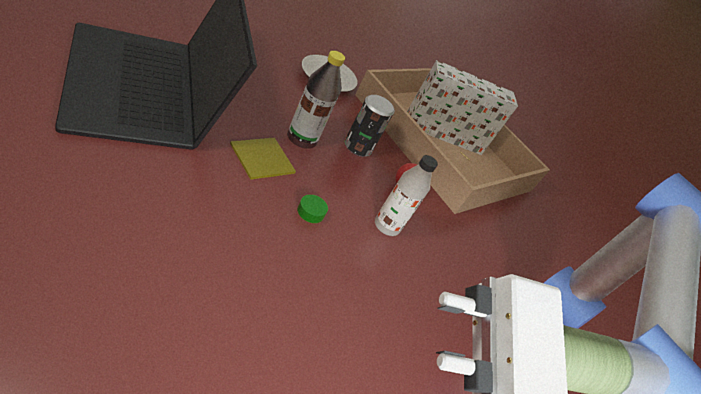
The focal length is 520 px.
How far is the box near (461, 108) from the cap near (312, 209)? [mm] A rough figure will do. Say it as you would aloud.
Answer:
five hundred three millimetres
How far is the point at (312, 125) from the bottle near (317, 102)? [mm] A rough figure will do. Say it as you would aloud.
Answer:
fifty-four millimetres
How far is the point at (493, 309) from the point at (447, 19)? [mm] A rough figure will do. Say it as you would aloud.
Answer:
one thousand six hundred sixty-two millimetres
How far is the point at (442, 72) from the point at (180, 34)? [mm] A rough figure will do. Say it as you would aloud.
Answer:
six hundred millimetres
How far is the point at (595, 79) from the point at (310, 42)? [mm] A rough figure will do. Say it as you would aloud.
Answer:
one thousand two hundred ninety-six millimetres
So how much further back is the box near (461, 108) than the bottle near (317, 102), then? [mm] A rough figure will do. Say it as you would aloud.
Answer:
two hundred thirty-seven millimetres
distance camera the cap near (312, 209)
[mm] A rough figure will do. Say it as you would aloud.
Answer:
nine hundred twenty-four millimetres
